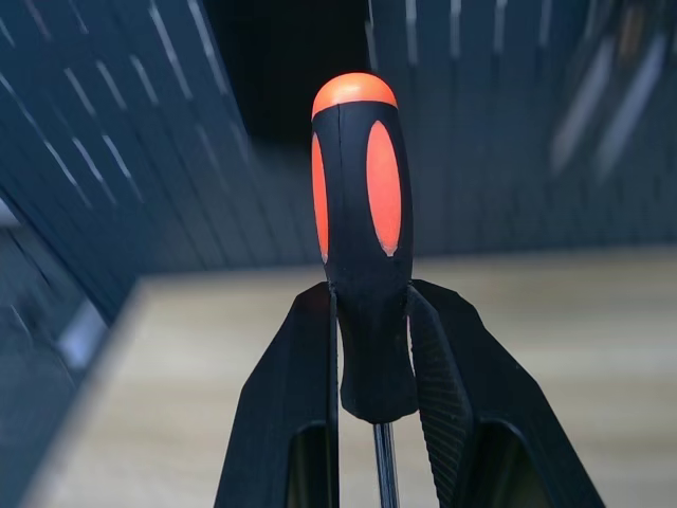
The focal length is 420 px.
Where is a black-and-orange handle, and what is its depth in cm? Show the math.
Location: (361, 171)
Opposite edges: (351, 74), (382, 421)
Apparent span = √((382 − 351)² + (421 − 74)²) = 348 px
Real span ≈ 8.2 cm
Distance from the camera = focal length × real span ÷ apparent span = 420 × 8.2 ÷ 348 = 9.9 cm
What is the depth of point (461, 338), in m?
0.072
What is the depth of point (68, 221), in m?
0.387
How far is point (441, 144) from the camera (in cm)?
28.5
